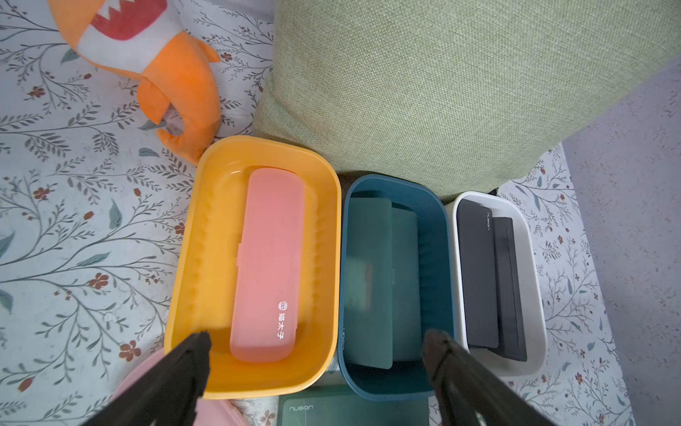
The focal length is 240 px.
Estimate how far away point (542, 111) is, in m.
0.235
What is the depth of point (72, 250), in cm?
24.7
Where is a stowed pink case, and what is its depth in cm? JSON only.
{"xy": [269, 266], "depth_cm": 28.6}
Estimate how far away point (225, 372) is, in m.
0.237
